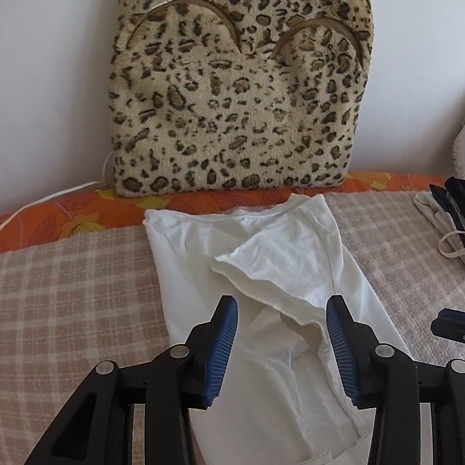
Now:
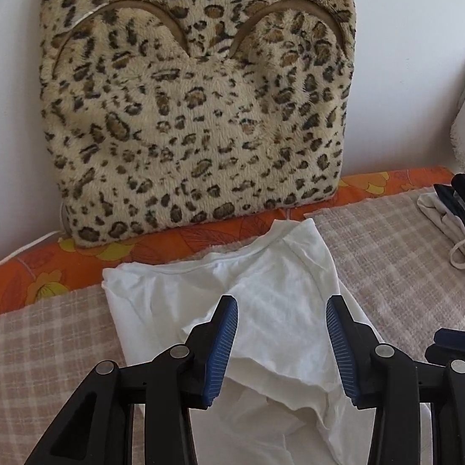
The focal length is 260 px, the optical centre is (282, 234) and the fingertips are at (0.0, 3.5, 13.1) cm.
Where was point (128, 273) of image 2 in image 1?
[168, 215]
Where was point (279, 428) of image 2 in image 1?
[287, 345]
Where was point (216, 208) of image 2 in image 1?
[245, 177]
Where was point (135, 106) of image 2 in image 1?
[193, 84]
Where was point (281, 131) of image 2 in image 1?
[305, 122]
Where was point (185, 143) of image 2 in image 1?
[228, 120]
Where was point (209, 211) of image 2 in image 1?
[239, 179]
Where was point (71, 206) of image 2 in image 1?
[122, 158]
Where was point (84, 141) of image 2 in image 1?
[144, 104]
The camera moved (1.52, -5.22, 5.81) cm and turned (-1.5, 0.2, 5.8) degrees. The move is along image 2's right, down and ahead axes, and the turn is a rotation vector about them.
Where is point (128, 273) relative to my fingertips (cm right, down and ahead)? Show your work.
In image 1: (168, 215)
Lens distortion: too large to triangulate
Estimated depth ≈ 21.3 cm
Right of the camera ≈ -14.6 cm
Down from the camera ≈ 3.6 cm
Offset = (right, down, depth) - fingertips = (-14.6, 3.6, 21.3) - (0.0, 3.5, 13.1) = (-14.6, 0.1, 8.2) cm
Is that point where the fingertips would close? no
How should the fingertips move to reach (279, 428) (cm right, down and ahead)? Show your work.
In image 1: (287, 345)
Lens distortion: too large to triangulate
Estimated depth ≈ 15.1 cm
Right of the camera ≈ -0.2 cm
Down from the camera ≈ 14.1 cm
Offset = (right, down, depth) - fingertips = (-0.2, 14.1, 15.1) - (0.0, 3.5, 13.1) = (-0.2, 10.6, 2.0) cm
Is that point where the fingertips would close? no
